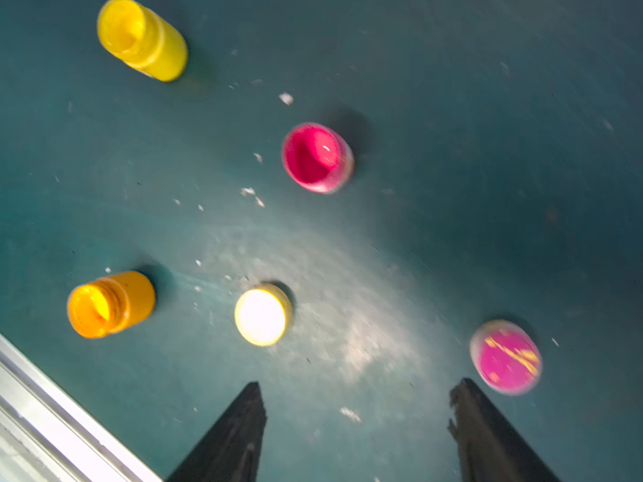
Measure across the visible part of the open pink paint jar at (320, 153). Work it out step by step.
Real size ≈ 3.2 cm
Edges: (297, 182), (337, 134)
Apparent size = √((337 - 297)² + (182 - 134)²) = 62 px
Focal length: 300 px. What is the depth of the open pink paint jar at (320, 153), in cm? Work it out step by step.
Distance from the camera = focal length · real size / apparent size = 300 · 3.2 / 62 = 15.5 cm
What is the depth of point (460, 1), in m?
0.168
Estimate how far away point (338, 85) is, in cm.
18.2
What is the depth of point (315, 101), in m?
0.184
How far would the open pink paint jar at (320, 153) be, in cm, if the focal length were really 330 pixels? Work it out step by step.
Distance from the camera = focal length · real size / apparent size = 330 · 3.2 / 62 = 17.0 cm
